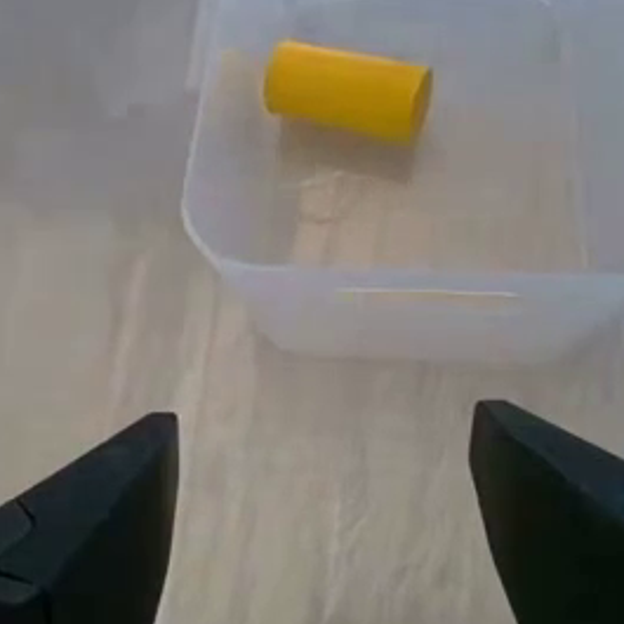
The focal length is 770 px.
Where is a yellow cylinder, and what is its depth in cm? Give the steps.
Location: (347, 85)
Edges: (264, 69), (421, 109)
Size in the image = √((421 - 264)² + (109 - 69)²) = 162 px
Real size ≈ 6.3 cm
Distance = focal length × real size / size in the image = 770 × 6.3 / 162 = 29.9 cm
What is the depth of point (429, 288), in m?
0.20
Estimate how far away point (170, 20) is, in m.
0.36
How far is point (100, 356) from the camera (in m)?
0.29
